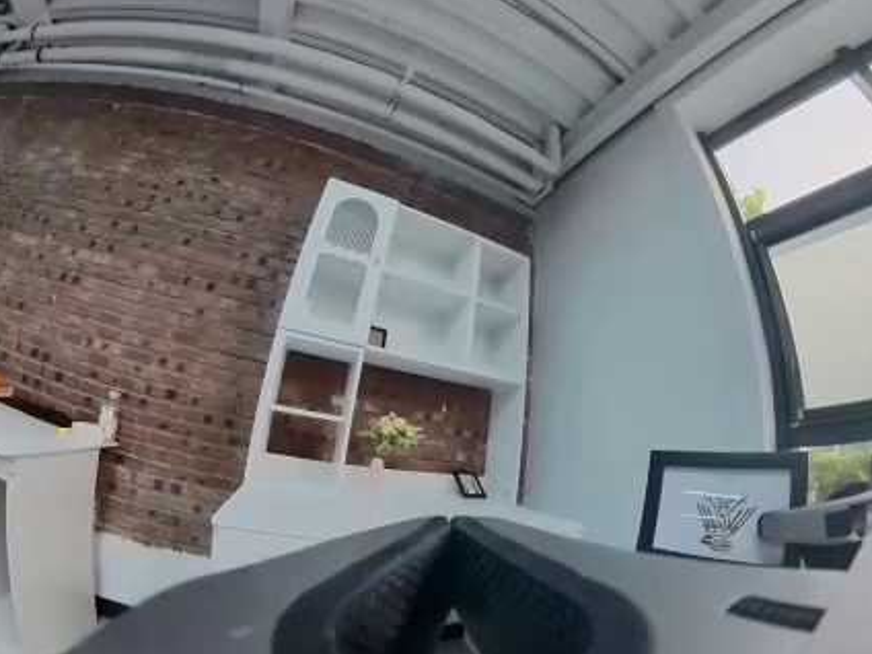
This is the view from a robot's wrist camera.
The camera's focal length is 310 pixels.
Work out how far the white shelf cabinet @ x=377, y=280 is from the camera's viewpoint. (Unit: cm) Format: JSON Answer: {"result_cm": 108.9}
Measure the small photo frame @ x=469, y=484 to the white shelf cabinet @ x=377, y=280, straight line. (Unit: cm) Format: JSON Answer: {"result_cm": 91.8}
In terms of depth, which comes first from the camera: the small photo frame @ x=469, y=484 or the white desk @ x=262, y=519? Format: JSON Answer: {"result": "white desk"}
